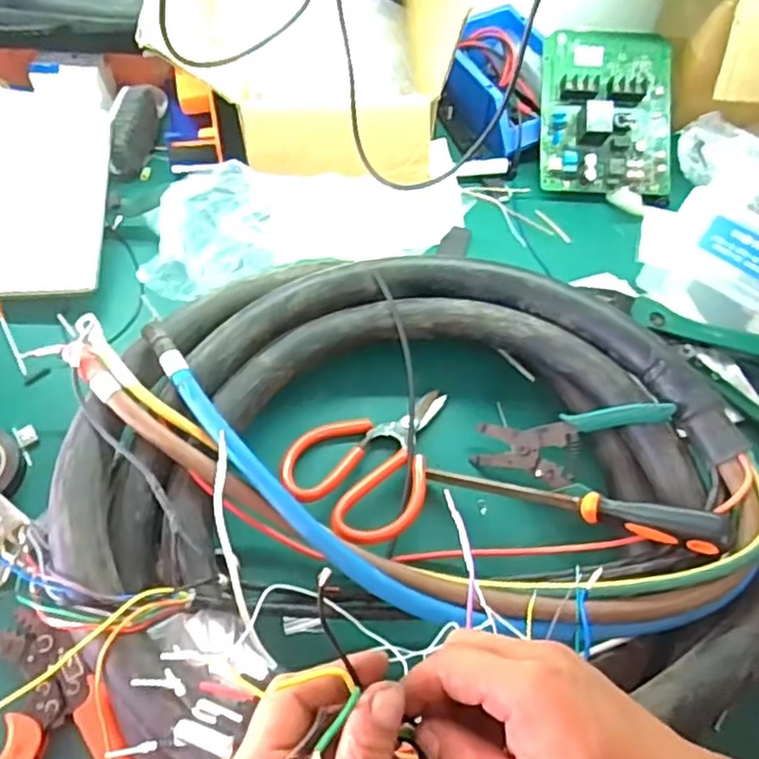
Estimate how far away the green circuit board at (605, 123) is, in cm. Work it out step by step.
Opposite edges: (605, 31), (605, 194)
Real size across the line of sight ≈ 18.8 cm
Size in pixels = 194 − 31 = 163 px
Focal length ≈ 690 px
Depth = focal length × real size ÷ size in pixels = 690 × 18.8 ÷ 163 = 79.6 cm
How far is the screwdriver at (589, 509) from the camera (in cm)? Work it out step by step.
Opposite edges: (425, 476), (730, 538)
Real size across the line of sight ≈ 24.7 cm
Size in pixels = √((730 − 425)² + (538 − 476)²) = 311 px
Depth = focal length × real size ÷ size in pixels = 690 × 24.7 ÷ 311 = 54.8 cm
